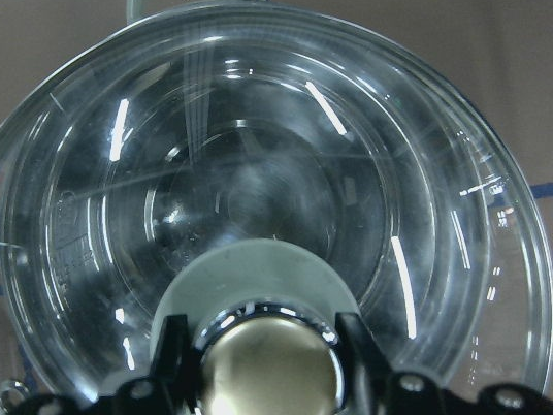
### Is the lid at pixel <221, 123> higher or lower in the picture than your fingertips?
higher

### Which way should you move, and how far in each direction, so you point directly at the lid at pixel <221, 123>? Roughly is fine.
left: 1 centimeter / up: 7 centimeters

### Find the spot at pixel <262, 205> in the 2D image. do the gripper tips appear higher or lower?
lower

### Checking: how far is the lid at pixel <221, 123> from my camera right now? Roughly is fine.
about 27 centimeters

